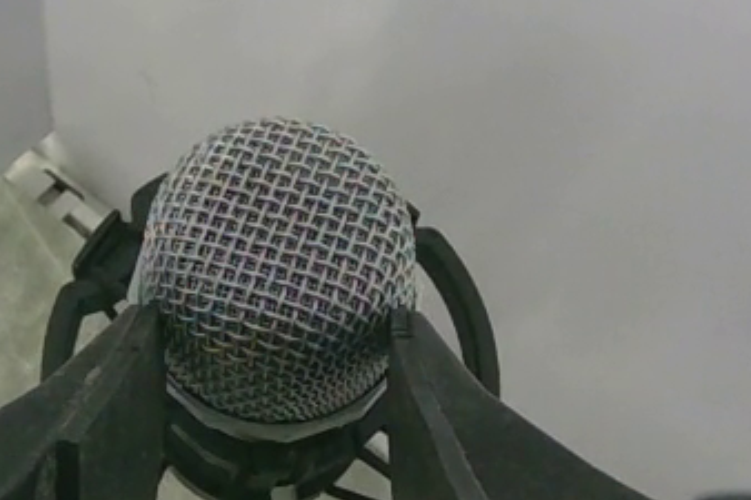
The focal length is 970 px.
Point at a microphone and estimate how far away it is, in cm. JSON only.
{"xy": [276, 261], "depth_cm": 14.5}
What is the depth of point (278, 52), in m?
0.38
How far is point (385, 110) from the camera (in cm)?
36.2
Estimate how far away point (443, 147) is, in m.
0.36
